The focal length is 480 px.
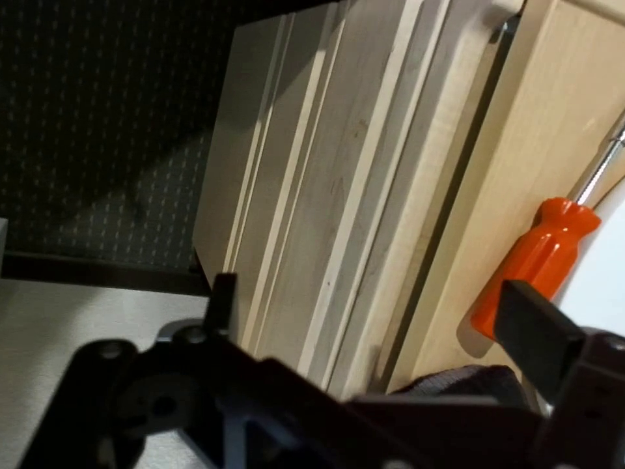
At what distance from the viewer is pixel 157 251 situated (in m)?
0.99

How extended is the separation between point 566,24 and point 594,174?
0.277 ft

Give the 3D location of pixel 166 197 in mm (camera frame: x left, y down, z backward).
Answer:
(297, -75, -955)

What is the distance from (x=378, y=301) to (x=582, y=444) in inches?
9.21

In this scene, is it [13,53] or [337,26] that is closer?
[337,26]

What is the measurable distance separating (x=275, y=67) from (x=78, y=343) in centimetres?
48.2

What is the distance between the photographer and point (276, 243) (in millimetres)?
507

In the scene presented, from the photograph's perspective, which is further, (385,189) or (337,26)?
(337,26)

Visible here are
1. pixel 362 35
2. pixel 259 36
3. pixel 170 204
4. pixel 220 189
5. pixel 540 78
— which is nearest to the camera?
pixel 540 78

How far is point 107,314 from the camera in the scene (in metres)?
0.78

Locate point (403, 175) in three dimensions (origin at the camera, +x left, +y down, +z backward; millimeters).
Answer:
(-56, -37, -303)

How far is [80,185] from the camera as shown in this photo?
0.89m

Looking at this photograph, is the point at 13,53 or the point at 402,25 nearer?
the point at 402,25

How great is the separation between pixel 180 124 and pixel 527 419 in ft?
2.98

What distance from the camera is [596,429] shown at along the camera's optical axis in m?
0.08

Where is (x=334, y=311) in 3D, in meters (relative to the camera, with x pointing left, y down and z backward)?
(-0.017, 0.060, -0.371)

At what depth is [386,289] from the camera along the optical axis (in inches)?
12.11

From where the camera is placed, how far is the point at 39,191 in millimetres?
873

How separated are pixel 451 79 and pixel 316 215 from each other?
0.596ft

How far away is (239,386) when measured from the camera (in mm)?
90

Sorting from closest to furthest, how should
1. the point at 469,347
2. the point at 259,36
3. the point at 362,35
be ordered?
the point at 469,347
the point at 362,35
the point at 259,36

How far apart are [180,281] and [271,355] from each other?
0.55 meters

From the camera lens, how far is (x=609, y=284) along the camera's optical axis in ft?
0.94
